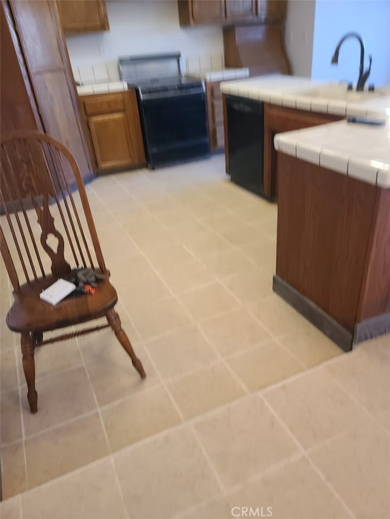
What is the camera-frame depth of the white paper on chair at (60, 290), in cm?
155.7
